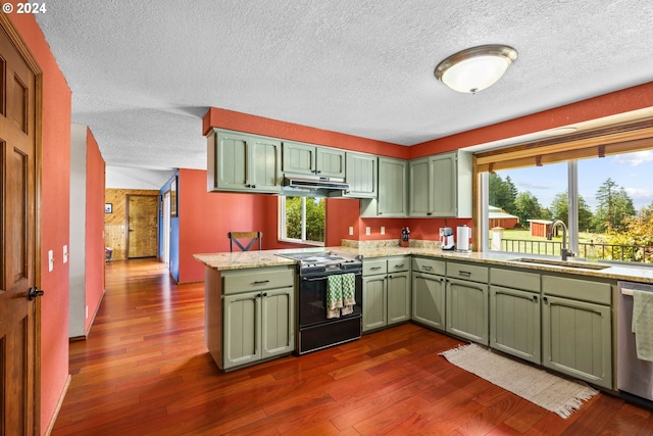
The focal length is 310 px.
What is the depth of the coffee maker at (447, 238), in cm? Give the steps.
Edge pixels: (446, 227), (448, 250)
Actual span: about 29.0 cm
Apparent span = sqrt((448 - 446)^2 + (250 - 227)^2) = 23 px
Distance from the camera = focal length * actual span / apparent span = 310 * 29.0 / 23 = 390.9 cm
